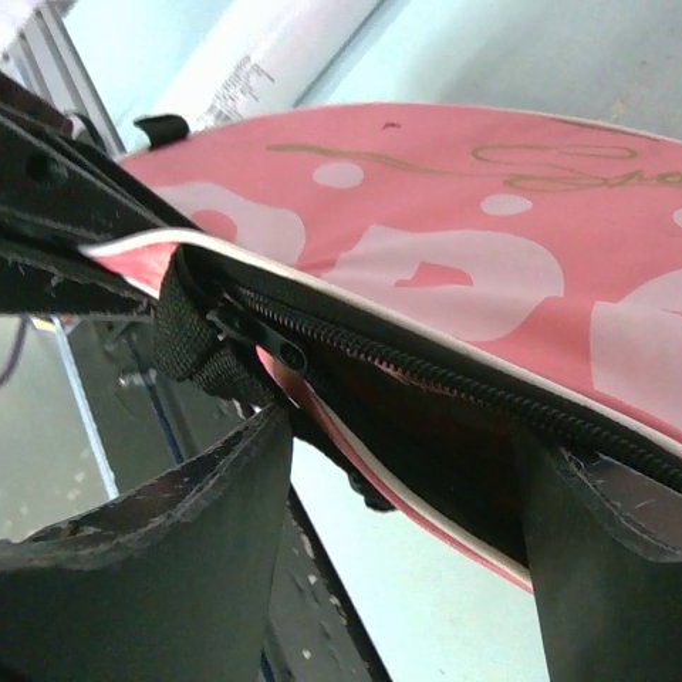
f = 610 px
side-to-side offset of the black zip at (594, 434) from fingertips
Round it. Reply in plain English. The off-center distance of the black zip at (594, 434) from the gripper centerline is 4 cm to the right.
